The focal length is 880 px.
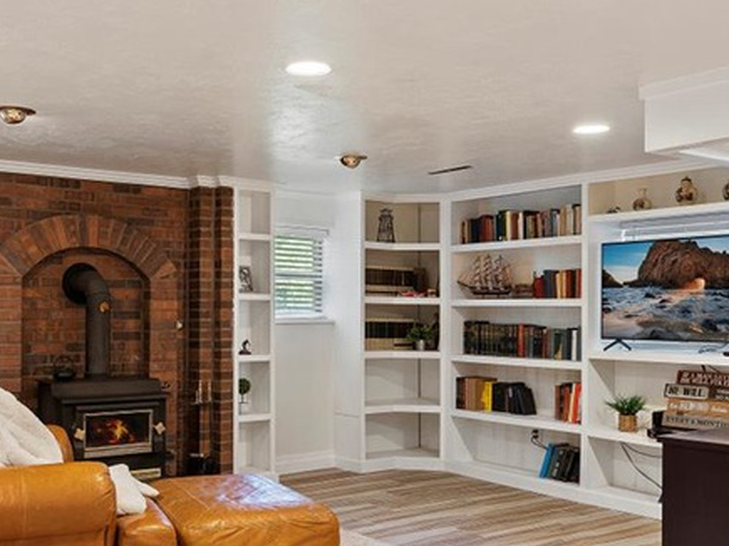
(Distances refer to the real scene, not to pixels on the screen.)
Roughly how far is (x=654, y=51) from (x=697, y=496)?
1.71m

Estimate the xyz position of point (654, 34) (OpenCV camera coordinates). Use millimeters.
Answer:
(937, -783, 3042)

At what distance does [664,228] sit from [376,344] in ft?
7.57

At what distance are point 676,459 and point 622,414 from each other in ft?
7.85

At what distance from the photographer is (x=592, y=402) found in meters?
6.20

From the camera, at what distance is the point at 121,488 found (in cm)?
339

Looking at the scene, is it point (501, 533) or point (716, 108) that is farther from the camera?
point (501, 533)

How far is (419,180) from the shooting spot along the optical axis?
635 centimetres

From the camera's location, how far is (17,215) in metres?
5.39

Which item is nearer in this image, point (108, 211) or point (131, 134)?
point (131, 134)

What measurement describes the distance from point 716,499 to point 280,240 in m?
4.12

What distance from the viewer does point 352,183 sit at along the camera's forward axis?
6575 mm

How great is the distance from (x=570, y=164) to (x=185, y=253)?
2.66 meters

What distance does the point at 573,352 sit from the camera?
20.8 ft

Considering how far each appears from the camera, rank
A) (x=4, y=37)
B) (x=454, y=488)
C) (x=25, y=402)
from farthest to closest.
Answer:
(x=454, y=488) > (x=25, y=402) > (x=4, y=37)

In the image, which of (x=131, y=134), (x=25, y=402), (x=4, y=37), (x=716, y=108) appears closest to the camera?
(x=4, y=37)

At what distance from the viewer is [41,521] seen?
2.90 metres

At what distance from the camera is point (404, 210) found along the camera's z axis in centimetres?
744

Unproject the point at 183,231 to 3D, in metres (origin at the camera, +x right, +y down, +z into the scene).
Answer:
(-1.31, -0.29, 6.18)

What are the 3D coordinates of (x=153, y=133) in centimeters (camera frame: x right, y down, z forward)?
(-111, -73, 450)

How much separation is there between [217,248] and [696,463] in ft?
11.6

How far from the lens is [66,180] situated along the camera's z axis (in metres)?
5.61

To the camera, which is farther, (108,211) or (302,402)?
(302,402)
